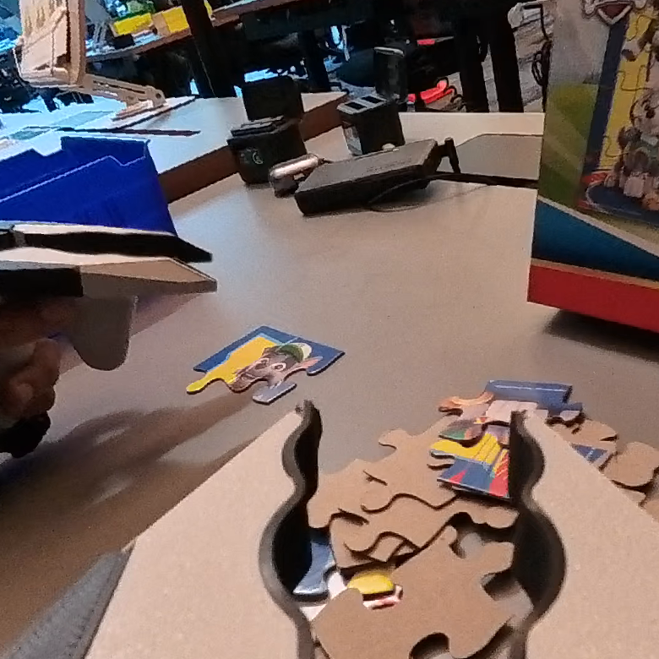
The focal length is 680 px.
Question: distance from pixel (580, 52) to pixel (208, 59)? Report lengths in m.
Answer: Between pixel (580, 52) and pixel (208, 59), the distance is 1.560m.

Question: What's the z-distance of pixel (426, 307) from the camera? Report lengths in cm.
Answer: The camera sees pixel (426, 307) at a depth of 43.5cm.

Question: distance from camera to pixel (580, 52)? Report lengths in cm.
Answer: Relative to the camera, pixel (580, 52) sits at a depth of 33.1cm.

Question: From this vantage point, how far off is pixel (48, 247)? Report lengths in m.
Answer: The range from the camera to pixel (48, 247) is 0.401m.

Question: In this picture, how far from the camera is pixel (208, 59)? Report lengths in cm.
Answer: In this image, the depth of pixel (208, 59) is roughly 177.5cm.

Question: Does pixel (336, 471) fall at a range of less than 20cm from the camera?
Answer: No.

